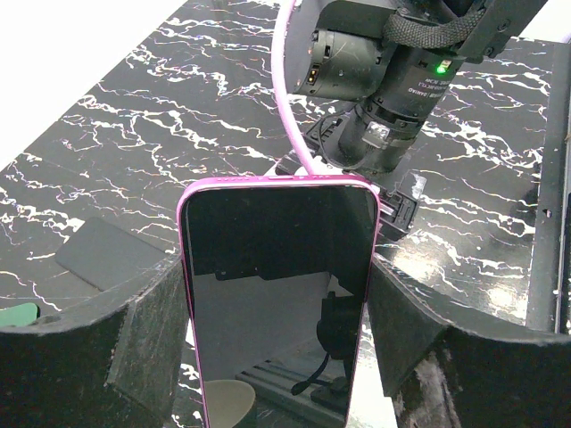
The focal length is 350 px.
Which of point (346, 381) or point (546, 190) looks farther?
point (546, 190)

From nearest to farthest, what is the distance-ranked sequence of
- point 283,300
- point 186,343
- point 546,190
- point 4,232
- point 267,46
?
point 283,300
point 186,343
point 546,190
point 4,232
point 267,46

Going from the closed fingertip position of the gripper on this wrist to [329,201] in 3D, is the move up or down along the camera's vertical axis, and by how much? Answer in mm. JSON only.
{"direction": "up", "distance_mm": 25}

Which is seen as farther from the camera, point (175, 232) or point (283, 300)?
point (175, 232)

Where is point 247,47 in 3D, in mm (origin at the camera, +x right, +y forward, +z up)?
(-71, 628, 308)

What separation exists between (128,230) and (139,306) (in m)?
0.384

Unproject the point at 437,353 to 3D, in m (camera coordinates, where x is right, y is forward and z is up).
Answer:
(0.035, 0.080, -0.032)

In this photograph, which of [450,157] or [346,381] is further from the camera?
[450,157]

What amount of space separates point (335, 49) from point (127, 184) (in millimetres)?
373

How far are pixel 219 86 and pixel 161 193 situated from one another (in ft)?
0.738

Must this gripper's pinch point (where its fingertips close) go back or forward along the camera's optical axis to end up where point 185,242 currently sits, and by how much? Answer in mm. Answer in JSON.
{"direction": "back", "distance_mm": 28}

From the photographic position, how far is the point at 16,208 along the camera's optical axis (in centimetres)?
47.0

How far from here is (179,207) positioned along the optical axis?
0.116 meters

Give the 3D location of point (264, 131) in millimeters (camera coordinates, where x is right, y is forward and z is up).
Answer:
(-33, 509, 125)

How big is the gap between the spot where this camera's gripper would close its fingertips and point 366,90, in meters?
0.145

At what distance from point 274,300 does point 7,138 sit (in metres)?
0.580

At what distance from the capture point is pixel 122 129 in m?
0.538

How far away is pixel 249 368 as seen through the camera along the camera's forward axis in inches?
5.86

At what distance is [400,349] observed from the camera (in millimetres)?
104

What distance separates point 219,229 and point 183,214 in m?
0.013

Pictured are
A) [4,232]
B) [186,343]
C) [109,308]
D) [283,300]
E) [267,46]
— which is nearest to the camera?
[109,308]

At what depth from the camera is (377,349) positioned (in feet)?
0.421

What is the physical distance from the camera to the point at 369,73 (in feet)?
0.727

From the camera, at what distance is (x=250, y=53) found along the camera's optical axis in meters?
0.616

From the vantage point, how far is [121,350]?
0.254 feet

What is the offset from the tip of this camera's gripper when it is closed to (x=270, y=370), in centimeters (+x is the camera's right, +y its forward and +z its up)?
(-0.5, 0.1, -4.7)

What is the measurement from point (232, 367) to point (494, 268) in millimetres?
332
